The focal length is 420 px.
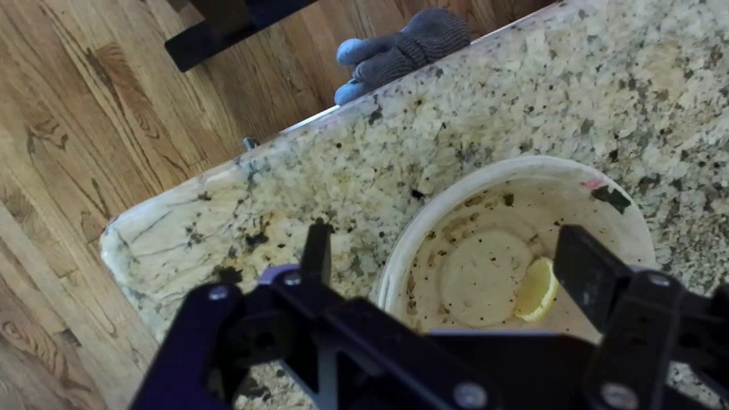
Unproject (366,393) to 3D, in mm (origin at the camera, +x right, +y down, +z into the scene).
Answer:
(0, 36, 81)

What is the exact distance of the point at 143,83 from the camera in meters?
1.152

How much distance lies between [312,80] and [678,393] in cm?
123.3

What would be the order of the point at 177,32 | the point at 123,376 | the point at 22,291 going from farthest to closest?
the point at 123,376, the point at 22,291, the point at 177,32

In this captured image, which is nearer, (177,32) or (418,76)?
(418,76)

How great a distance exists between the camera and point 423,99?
0.308 meters

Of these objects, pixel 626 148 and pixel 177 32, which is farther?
pixel 177 32

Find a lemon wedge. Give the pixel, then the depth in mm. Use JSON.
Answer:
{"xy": [536, 289], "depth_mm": 329}

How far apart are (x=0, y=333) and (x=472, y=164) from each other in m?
1.527

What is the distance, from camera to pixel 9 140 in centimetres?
112.5

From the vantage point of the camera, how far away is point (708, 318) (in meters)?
0.110

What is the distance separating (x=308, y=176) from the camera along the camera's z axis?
309mm

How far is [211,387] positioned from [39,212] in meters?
1.419

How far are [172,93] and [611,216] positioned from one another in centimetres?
118.0

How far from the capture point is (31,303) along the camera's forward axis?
1.230 metres

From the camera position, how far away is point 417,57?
39.9cm

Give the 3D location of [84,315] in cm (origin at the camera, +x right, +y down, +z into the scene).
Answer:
(-85.9, 33.4, 126.8)

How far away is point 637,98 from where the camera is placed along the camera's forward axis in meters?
0.335
